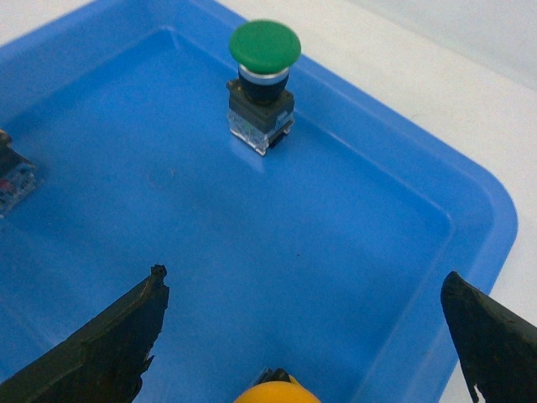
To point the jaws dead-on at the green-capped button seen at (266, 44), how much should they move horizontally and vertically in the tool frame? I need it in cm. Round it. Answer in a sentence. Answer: Shift 2 cm to the left and 6 cm up.
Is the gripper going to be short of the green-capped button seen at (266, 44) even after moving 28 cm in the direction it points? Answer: no
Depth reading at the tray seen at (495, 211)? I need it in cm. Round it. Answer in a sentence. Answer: It's about 19 cm away.
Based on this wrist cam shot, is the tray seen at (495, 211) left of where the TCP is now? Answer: no
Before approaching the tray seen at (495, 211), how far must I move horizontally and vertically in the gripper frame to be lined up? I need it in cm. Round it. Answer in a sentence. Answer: The sideways and vertical offset from the gripper's axis to the tray seen at (495, 211) is 12 cm to the right and 3 cm down.
